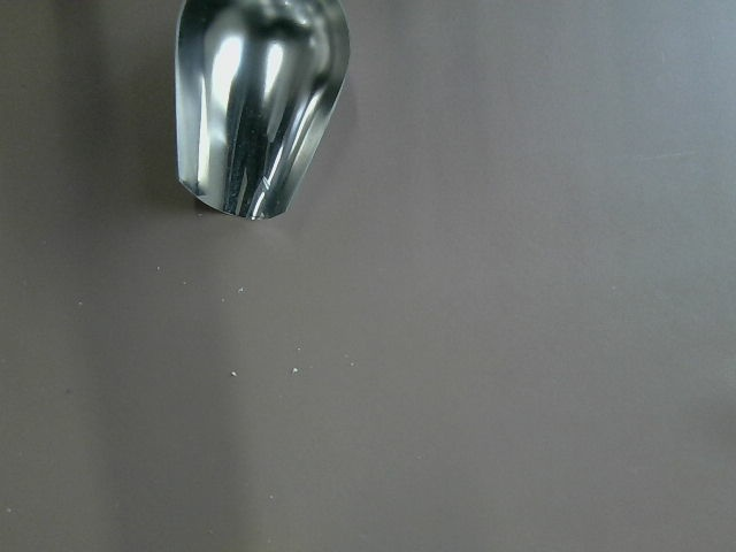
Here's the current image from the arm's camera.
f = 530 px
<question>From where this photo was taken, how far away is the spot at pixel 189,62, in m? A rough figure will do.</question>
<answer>Approximately 0.30 meters.</answer>
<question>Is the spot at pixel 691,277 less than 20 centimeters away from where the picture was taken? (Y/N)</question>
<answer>N</answer>
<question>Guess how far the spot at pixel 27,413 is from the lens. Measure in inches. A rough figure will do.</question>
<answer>The spot at pixel 27,413 sits about 13 inches away.</answer>
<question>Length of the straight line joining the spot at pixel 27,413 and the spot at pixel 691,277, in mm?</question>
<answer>Looks like 449 millimeters.</answer>
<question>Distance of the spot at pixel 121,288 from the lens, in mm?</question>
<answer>Its depth is about 340 millimeters.</answer>
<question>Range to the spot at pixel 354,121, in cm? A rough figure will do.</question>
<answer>34 centimeters, roughly.</answer>
